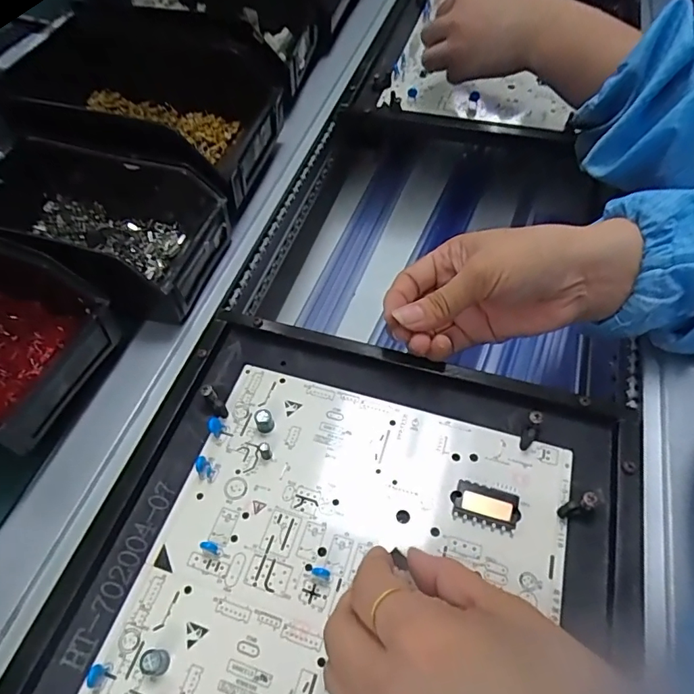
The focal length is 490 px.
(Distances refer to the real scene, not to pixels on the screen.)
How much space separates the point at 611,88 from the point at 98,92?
42.7cm

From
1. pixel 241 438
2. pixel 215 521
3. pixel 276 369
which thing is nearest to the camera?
pixel 215 521

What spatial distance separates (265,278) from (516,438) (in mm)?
237

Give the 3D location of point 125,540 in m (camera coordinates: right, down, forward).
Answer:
(-0.121, 0.106, 0.260)

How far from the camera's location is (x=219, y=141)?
0.443 metres

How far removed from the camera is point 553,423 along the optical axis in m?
0.296

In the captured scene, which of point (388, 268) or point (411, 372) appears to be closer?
point (411, 372)

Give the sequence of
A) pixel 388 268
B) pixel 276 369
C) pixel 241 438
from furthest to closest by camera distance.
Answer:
pixel 388 268
pixel 276 369
pixel 241 438

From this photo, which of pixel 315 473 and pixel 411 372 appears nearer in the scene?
pixel 315 473

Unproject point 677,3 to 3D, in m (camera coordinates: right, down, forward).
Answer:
(0.222, -0.230, 0.345)

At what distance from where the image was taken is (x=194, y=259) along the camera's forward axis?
33.2cm

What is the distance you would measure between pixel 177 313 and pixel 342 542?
0.605ft

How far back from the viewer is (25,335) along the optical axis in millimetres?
319

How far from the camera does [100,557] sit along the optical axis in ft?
0.836

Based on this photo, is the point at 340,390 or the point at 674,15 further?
the point at 674,15

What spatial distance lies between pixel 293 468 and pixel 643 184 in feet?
1.066

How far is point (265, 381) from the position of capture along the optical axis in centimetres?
31.8

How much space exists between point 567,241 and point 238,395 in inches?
8.48

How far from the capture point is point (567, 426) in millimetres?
295

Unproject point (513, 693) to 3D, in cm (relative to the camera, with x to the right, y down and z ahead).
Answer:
(5.1, 10.6, 14.7)

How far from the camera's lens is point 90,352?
29.7cm

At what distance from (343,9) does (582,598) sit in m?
0.599

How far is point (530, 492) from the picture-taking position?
273mm
